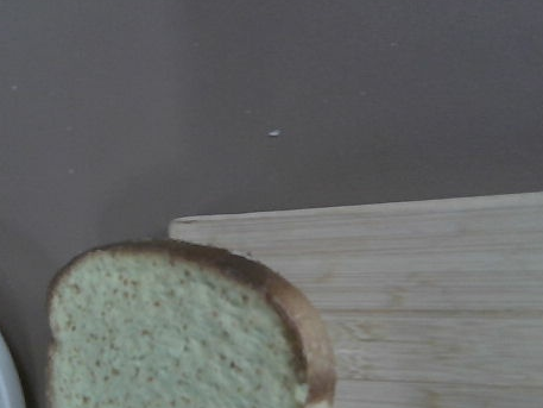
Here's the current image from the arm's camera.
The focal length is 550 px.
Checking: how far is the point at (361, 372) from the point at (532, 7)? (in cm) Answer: Around 14.6 cm, point to point.
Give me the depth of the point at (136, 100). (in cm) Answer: Around 25.3 cm.
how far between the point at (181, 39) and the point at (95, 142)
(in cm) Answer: Best guess: 6.3 cm.
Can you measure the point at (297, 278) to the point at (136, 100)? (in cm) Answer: Roughly 11.4 cm.
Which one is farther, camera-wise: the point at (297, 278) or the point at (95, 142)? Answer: The point at (95, 142), by depth.
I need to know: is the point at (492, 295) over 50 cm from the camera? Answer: no
